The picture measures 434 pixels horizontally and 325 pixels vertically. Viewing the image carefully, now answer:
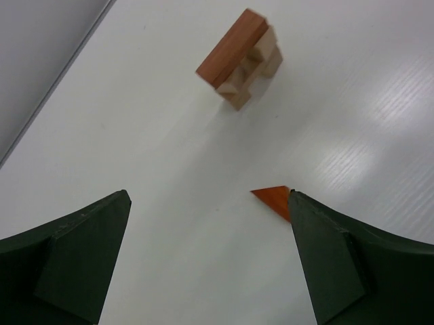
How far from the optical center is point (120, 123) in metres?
0.45

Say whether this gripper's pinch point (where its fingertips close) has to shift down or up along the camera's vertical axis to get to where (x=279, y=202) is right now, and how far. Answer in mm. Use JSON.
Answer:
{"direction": "down", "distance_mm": 25}

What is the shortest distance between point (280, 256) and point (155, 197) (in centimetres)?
19.7

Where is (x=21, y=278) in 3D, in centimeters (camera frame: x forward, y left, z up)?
(7.0, 5.2, -3.1)

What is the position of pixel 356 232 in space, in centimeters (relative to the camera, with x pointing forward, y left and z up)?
(8.2, -4.3, -2.2)

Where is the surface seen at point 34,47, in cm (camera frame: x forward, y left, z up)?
(53.5, 37.7, 23.4)

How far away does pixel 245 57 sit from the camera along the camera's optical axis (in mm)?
304

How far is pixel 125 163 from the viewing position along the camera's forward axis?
43.1 centimetres

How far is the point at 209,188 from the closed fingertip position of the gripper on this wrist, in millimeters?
213

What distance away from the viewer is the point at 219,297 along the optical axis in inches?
12.89

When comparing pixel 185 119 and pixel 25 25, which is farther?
pixel 25 25

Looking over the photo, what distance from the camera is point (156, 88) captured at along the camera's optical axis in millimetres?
435

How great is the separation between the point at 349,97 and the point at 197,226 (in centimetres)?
24.9

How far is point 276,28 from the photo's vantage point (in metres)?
0.36

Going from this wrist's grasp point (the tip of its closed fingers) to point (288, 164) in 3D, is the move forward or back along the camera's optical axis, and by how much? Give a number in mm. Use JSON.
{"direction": "forward", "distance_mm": 174}

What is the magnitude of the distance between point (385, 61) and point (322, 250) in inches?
11.52

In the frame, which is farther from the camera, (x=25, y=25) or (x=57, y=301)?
(x=25, y=25)

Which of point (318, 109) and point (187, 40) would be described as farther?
point (187, 40)

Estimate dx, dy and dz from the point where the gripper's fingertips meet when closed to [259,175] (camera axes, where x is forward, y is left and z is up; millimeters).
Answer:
(186, -58, 3)

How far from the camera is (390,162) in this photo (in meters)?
0.28

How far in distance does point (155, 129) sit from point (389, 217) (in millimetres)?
332

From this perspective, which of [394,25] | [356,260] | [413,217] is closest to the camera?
[356,260]

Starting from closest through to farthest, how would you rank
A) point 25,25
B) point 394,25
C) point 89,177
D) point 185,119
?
point 394,25 → point 185,119 → point 89,177 → point 25,25

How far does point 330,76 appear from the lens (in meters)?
0.32

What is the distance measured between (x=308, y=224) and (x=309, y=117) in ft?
0.78

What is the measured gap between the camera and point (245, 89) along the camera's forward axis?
33.3cm

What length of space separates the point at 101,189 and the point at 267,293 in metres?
0.31
